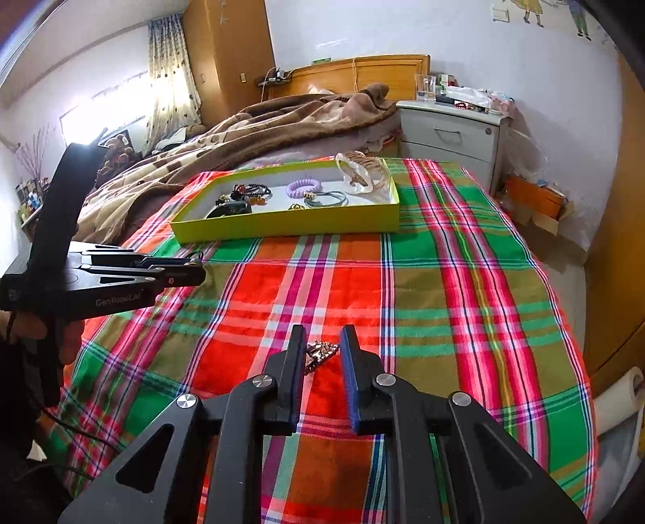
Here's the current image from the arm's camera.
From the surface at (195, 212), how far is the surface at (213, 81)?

Somewhere around 207.1 cm.

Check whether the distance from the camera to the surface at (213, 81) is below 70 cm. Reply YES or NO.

NO

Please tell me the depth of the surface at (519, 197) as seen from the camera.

Maybe 74.9 cm.

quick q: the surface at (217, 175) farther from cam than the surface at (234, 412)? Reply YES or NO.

YES

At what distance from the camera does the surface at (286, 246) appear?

That's 25.1 cm.

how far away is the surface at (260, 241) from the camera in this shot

It's 26.4 cm away.

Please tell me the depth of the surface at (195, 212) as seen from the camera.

That's 32.3 cm.

